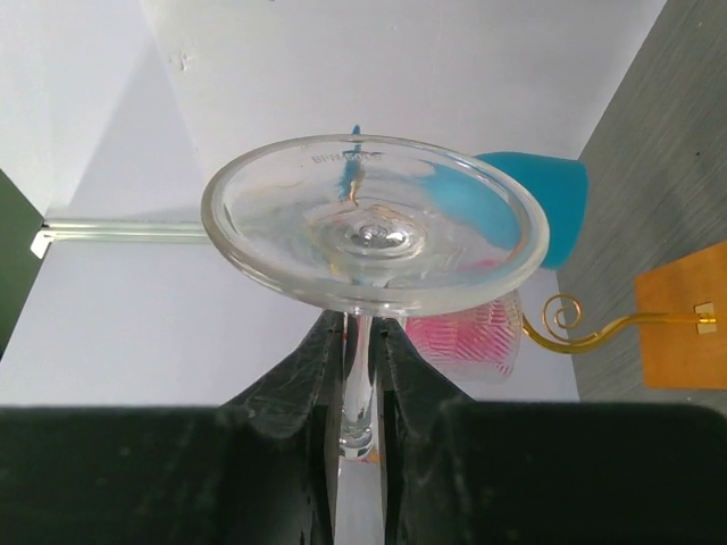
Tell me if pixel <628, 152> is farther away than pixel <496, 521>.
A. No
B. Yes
B
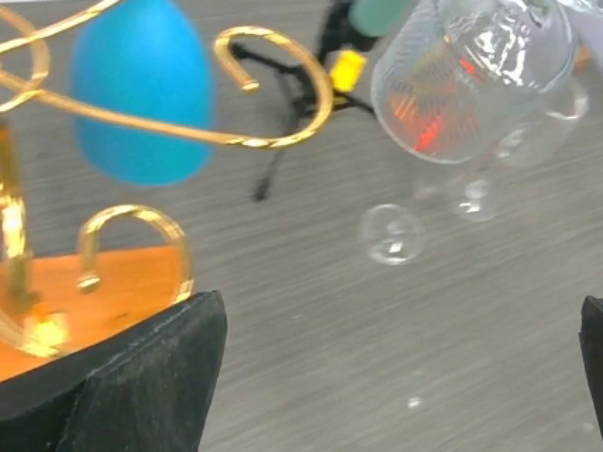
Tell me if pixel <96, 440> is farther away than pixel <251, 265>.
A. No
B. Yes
A
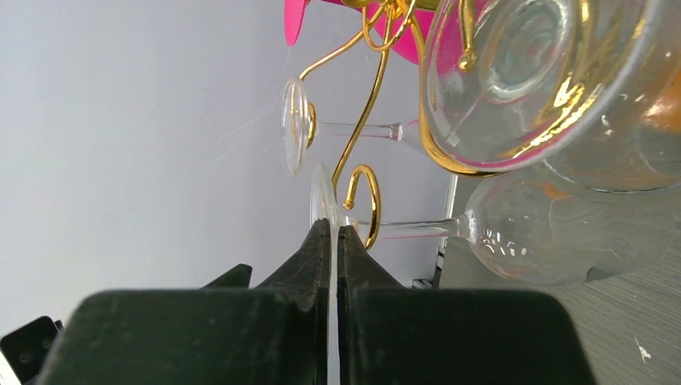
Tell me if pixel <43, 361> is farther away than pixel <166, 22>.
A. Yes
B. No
B
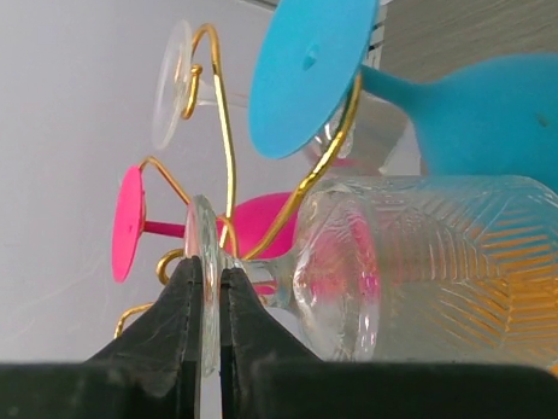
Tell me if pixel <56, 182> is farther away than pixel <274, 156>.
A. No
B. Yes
B
